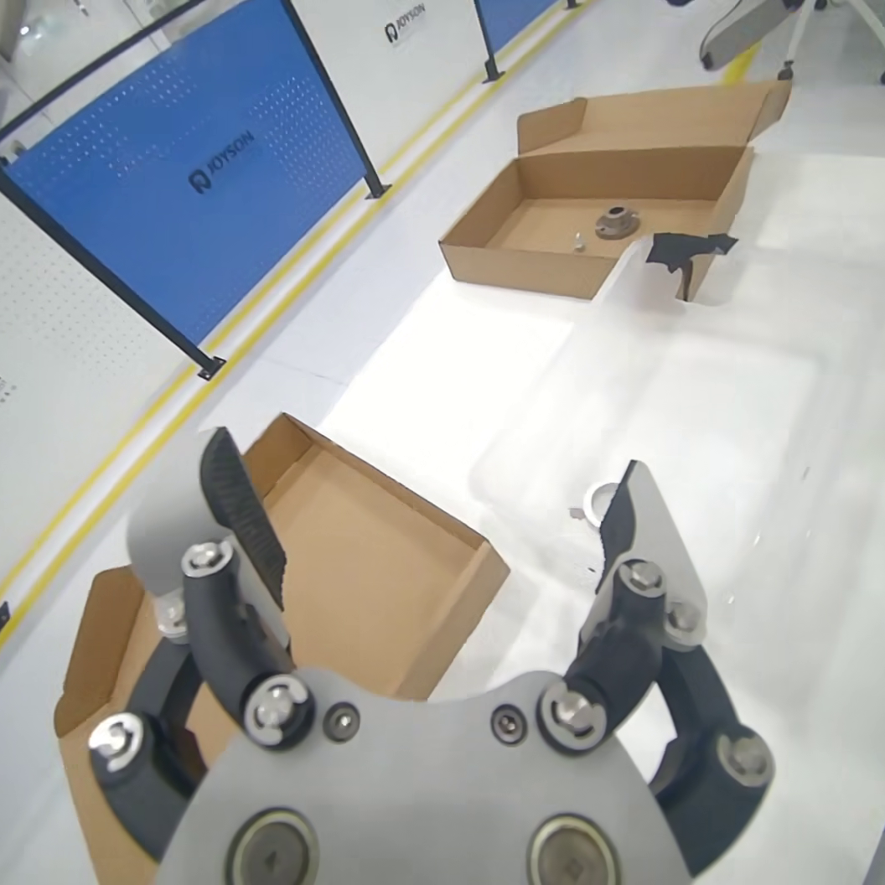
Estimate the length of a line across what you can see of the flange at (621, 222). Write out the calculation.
True size ≈ 5.4 cm
Edge pixels: (595, 222), (639, 222)
Size in the image = 639 - 595 = 44 px
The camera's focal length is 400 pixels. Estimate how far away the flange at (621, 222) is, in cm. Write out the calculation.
Depth = focal length * true size / size in the image = 400 * 5.4 / 44 = 49.1 cm
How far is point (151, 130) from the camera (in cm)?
146.5
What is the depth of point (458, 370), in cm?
49.8
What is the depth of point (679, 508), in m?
0.32
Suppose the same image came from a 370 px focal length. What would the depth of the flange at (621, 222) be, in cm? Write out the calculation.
Depth = focal length * true size / size in the image = 370 * 5.4 / 44 = 45.4 cm
